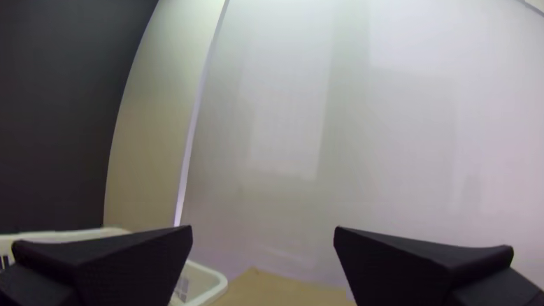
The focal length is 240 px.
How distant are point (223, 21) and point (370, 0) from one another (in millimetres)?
611

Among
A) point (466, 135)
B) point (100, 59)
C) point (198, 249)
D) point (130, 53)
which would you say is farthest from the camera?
point (130, 53)

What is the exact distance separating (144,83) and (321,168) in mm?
935

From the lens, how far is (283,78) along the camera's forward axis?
778mm

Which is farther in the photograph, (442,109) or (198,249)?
(198,249)

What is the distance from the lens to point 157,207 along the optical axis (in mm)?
876

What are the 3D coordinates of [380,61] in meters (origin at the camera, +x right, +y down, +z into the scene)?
(0.346, -0.298, 0.676)

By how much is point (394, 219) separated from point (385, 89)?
1.242 ft

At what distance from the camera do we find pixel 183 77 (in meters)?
0.942

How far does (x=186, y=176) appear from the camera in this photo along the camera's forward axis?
847mm

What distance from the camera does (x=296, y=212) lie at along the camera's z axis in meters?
0.685

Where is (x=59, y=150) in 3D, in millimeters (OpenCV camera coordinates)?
(-971, -36, 791)

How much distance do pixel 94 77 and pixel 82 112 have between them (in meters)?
0.189

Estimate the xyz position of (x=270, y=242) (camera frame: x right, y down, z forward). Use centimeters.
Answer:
(-0.2, 27.0, 69.1)

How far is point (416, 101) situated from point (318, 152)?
0.344 m

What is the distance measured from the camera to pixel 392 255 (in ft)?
0.207

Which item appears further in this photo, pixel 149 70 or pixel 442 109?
pixel 149 70

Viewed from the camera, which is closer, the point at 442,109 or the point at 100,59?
the point at 442,109

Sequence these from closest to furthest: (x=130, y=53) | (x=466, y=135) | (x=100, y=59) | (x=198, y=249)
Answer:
(x=466, y=135)
(x=198, y=249)
(x=100, y=59)
(x=130, y=53)

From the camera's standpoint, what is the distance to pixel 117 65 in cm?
104.4

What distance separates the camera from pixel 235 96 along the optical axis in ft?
2.717

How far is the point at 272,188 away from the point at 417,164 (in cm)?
43.6

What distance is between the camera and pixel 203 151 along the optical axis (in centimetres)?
83.3
